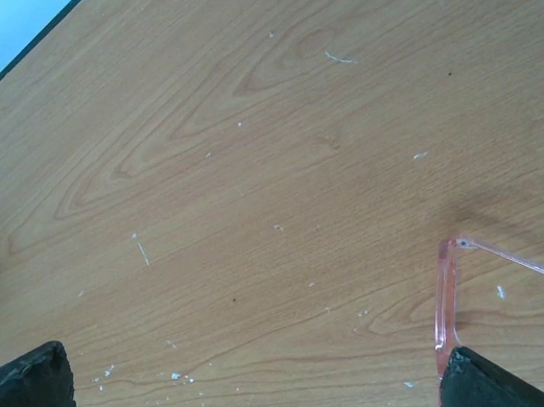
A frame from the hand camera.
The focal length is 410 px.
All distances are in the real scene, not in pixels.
The spot at pixel x=480, y=121 and the spot at pixel x=328, y=103: distance? Answer: Approx. 0.094 m
How far into the scene is the spot at pixel x=494, y=405, counting from the camera? Answer: Approx. 0.075 m
Of the spot at pixel x=328, y=103 and the spot at pixel x=480, y=121, which is a longer way from the camera? Answer: The spot at pixel x=328, y=103
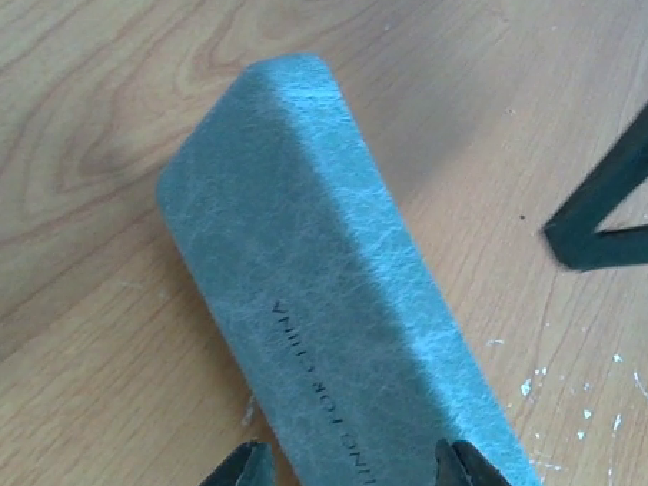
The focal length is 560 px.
The spot at pixel x=432, y=72 and the spot at pixel x=289, y=259: distance? Answer: Approx. 0.182 m
How far into the scene is the spot at pixel x=206, y=280, counting from the camera? Answer: Approx. 0.158 m
Of the spot at pixel x=289, y=259 and the spot at pixel x=595, y=315, which is a longer way from the camera? Answer: The spot at pixel x=595, y=315
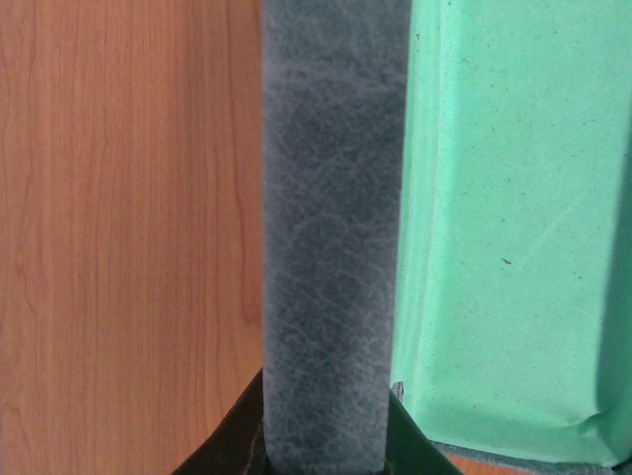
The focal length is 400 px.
The spot at pixel x=154, y=251 and the spot at pixel x=460, y=398: distance? Answer: Approx. 0.151 m
How far into the scene is the spot at pixel x=594, y=77, counting from the camera? Answer: Approx. 0.105 m
Of the spot at pixel x=154, y=251 and the spot at pixel x=456, y=323, which is a longer way from the camera? Answer: The spot at pixel x=154, y=251
